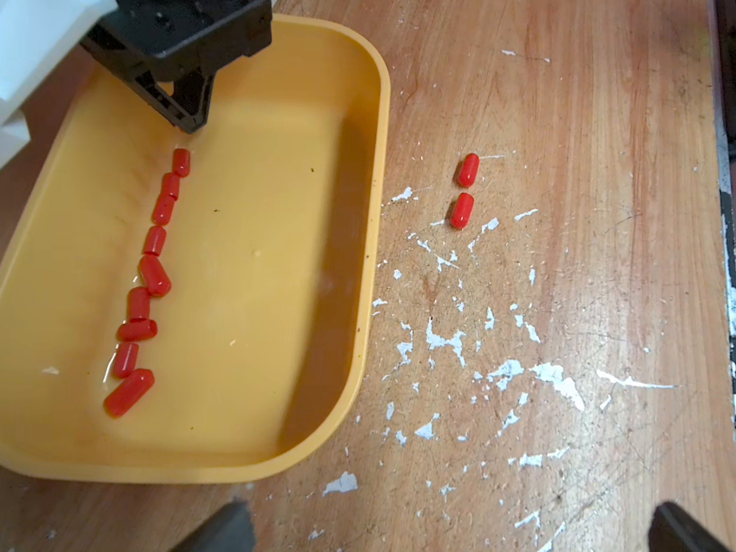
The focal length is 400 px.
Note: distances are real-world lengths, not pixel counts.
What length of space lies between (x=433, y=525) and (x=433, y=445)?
0.038 m

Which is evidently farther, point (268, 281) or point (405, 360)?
point (268, 281)

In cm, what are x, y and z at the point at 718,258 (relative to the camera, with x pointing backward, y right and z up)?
(-24.8, 24.8, 1.2)

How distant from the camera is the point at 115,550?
8.78 inches

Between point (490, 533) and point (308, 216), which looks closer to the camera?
point (490, 533)

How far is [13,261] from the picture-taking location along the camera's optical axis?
22.1cm

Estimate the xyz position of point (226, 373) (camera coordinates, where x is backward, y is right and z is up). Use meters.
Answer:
(-0.251, -0.078, -0.053)

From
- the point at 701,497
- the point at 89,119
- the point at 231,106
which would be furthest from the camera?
the point at 231,106

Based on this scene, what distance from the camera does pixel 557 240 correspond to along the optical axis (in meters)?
0.264

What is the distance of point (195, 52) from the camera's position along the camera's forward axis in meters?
0.190

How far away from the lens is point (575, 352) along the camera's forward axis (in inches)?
9.23

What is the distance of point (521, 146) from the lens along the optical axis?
0.296 m

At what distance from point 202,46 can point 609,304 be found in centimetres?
25.7

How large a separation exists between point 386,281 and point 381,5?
242 mm

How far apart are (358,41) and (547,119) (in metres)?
0.156

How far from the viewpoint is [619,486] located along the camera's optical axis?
0.669ft

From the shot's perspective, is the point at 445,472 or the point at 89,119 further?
the point at 89,119

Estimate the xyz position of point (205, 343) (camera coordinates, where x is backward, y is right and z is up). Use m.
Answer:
(-0.259, -0.092, -0.038)

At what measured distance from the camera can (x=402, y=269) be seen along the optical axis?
0.266 meters

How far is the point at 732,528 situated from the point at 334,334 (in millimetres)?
252

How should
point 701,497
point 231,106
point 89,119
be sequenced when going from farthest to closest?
point 231,106, point 89,119, point 701,497

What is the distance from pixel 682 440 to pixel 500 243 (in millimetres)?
159

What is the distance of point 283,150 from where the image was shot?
0.308m
